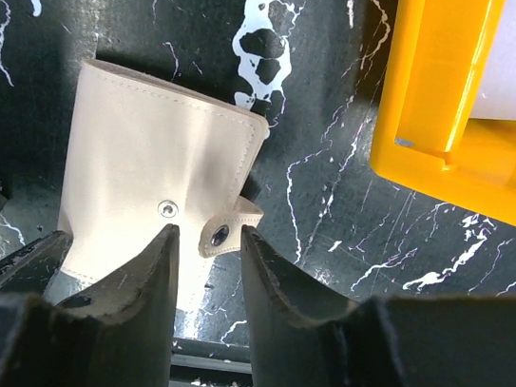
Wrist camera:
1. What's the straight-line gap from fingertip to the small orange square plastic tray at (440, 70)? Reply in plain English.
Measured at the fingertips, my distance to the small orange square plastic tray at (440, 70) is 0.097 meters.
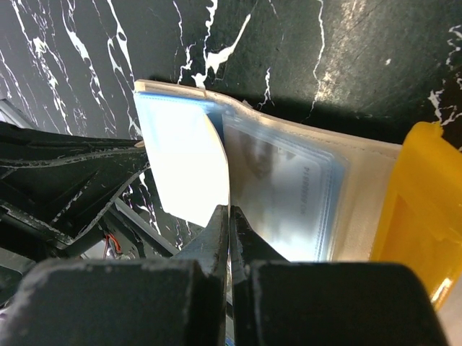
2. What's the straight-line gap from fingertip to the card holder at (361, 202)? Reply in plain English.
Measured at the fingertips, my distance to the card holder at (361, 202) is 0.065 meters.
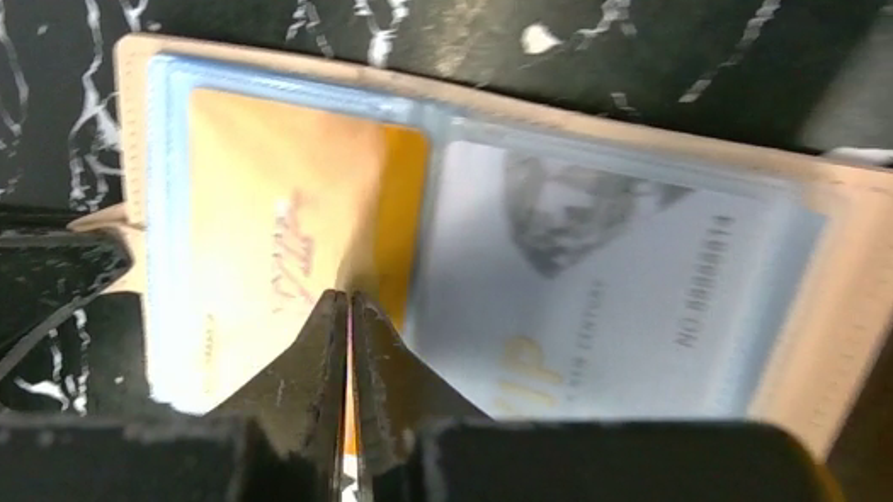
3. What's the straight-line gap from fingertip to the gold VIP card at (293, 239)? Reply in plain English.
Measured at the fingertips, my distance to the gold VIP card at (293, 239) is 0.021 meters.
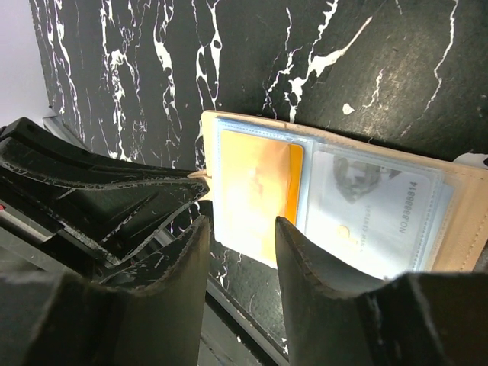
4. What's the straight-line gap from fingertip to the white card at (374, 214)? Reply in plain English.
Measured at the fingertips, my distance to the white card at (374, 214) is 0.063 meters.
